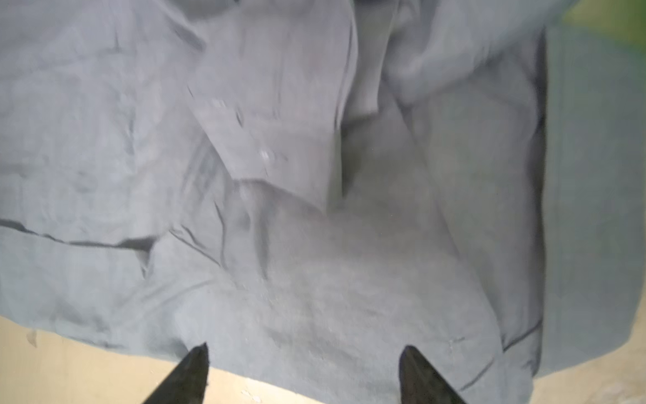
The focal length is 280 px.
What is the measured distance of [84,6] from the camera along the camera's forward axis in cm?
26.1

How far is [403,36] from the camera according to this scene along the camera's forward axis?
150mm

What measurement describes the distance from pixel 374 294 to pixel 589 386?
0.112m

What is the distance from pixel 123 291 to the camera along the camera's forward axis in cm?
21.6

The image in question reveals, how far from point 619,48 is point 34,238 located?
46.6cm

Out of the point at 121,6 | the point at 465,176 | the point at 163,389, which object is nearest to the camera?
the point at 163,389

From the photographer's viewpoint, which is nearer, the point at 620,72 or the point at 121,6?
the point at 620,72

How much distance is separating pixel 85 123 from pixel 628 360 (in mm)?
418

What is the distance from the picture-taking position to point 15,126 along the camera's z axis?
0.282 meters

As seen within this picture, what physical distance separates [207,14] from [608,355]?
28.4cm

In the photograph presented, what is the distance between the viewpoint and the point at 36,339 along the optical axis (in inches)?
10.38

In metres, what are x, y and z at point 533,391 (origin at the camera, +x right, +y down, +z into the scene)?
(0.112, 0.095, 0.157)

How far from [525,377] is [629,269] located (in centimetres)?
7.2

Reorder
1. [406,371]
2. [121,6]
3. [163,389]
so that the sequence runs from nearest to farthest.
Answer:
1. [163,389]
2. [406,371]
3. [121,6]

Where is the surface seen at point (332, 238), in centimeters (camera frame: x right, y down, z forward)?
(0.6, 2.3, 18.7)

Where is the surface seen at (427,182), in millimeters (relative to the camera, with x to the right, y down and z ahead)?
(62, -11, 174)

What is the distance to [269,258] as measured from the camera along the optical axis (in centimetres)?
18.9

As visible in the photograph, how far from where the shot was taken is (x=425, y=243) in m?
0.173

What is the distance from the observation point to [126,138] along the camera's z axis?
0.235 m

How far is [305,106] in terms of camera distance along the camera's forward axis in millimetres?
147

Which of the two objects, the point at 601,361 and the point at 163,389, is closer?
the point at 163,389

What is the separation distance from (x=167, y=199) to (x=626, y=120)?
11.34 inches
